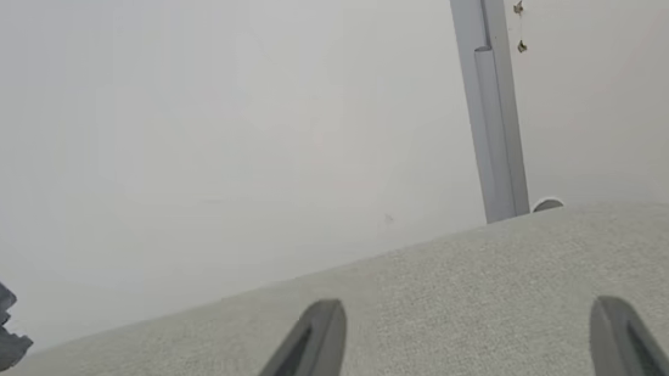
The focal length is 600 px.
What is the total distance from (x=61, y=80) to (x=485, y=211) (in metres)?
0.397

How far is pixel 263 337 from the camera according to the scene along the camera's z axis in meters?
0.376

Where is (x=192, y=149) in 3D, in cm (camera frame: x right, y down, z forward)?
(-12.1, -3.3, 56.1)

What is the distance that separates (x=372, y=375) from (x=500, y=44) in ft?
1.377

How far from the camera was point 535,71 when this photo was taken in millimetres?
630

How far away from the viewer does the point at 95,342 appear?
436 millimetres

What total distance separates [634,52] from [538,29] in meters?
0.120

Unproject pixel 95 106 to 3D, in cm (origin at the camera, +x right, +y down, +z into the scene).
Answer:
(-19.2, -6.6, 54.0)

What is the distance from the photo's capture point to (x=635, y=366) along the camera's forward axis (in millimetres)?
80

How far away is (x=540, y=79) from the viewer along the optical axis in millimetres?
635

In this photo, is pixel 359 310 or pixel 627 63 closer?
pixel 359 310

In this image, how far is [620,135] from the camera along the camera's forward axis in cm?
66.4

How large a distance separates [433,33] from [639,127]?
29.6 centimetres

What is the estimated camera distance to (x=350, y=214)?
0.600 metres

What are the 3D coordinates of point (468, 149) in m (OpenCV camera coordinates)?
(0.133, -0.039, 0.593)

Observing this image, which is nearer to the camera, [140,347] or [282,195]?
[140,347]

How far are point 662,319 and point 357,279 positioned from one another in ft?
0.651

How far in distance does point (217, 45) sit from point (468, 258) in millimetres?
280

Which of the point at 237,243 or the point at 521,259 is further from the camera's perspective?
the point at 237,243

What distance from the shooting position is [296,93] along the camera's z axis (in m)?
0.554

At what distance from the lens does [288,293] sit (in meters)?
0.421
